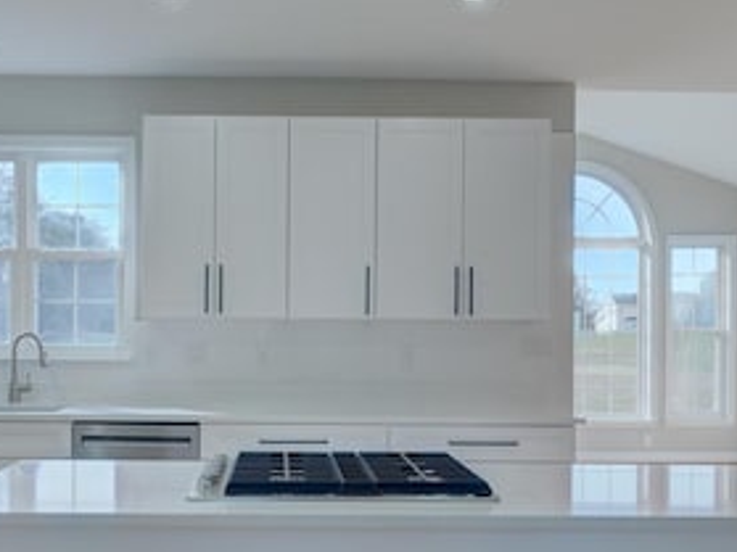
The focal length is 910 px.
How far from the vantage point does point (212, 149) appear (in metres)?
4.51

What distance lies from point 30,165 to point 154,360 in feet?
4.13

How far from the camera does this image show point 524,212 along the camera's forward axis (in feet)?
15.2

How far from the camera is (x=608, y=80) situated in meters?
5.02

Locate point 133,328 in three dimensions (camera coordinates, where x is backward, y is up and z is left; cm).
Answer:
(-481, -29, 127)

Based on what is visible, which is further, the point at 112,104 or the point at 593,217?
the point at 593,217

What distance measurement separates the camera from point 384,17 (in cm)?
398

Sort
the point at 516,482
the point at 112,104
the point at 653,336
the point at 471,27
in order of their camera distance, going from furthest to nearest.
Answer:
1. the point at 653,336
2. the point at 112,104
3. the point at 471,27
4. the point at 516,482

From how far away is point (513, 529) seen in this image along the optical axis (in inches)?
76.9

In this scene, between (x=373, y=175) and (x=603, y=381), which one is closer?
(x=373, y=175)

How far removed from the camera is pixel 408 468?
2.32 meters

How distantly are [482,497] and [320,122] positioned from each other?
2850mm

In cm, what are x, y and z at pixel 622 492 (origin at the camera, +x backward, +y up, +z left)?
(-220, -52, -60)

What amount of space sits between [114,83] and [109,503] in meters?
3.40

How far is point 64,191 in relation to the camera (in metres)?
4.88

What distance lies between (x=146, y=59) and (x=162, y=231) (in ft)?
2.83

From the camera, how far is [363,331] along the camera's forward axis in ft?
16.0

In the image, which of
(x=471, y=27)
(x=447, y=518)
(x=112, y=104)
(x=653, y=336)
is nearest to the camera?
(x=447, y=518)

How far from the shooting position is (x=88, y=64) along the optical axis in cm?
464

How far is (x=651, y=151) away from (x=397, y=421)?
5.75 m

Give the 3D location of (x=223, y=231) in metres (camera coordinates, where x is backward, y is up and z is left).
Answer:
(-4.51, 0.22, 0.73)

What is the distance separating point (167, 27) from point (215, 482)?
101 inches

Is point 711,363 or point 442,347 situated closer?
point 442,347
